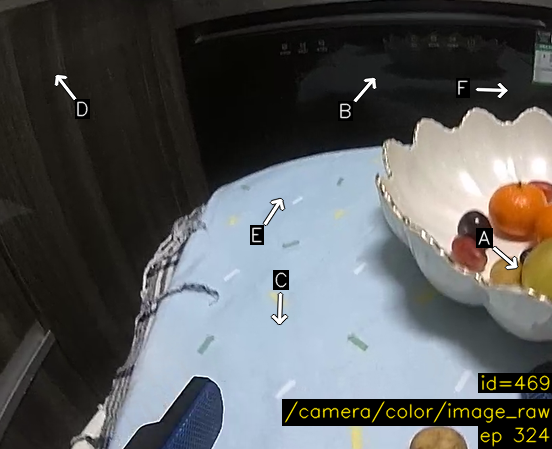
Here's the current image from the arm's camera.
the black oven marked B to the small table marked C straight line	0.440 m
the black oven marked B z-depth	0.571 m
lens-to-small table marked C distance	0.256 m
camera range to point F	0.524 m
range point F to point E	0.397 m
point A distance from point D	0.498 m
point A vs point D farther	point D
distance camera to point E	0.392 m
